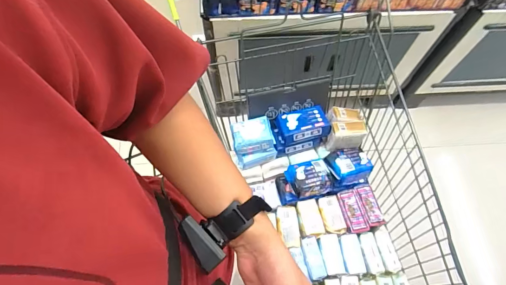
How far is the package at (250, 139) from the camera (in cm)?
97.3
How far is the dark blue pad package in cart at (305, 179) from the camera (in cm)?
98.3
